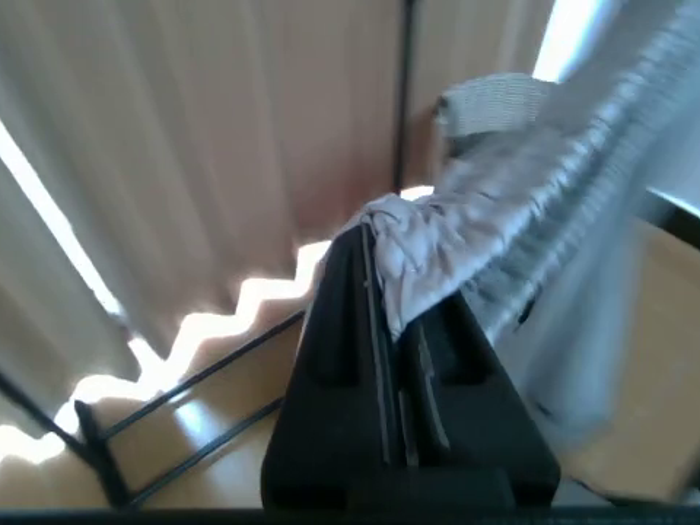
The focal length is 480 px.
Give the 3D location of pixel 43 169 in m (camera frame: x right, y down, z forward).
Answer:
(-0.460, -0.139, 0.709)

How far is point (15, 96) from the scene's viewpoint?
0.631 m

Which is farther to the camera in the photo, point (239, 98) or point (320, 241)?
point (320, 241)

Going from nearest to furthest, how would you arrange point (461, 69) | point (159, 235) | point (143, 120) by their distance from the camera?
point (143, 120), point (159, 235), point (461, 69)

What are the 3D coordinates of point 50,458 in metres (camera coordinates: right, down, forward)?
(-0.631, 0.413, 0.995)

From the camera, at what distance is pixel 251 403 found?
1.071 metres

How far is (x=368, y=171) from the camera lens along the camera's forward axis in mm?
1222

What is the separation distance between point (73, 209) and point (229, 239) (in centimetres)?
34.5

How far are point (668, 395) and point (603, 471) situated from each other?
25.7cm

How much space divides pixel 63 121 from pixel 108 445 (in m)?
0.677

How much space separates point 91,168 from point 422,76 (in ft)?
2.504

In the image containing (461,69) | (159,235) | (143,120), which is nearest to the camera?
(143,120)

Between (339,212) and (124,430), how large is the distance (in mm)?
712

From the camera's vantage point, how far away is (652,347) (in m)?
1.154

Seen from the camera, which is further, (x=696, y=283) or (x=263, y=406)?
(x=696, y=283)

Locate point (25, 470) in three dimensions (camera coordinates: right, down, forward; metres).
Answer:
(-0.673, 0.431, 0.979)

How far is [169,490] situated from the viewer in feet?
3.132

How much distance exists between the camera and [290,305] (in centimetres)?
123.7

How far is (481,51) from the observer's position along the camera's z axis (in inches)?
49.08

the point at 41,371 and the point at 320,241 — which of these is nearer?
the point at 41,371

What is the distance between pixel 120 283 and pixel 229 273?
0.255 m

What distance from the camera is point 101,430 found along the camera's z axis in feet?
3.361

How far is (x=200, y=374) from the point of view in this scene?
3.645ft
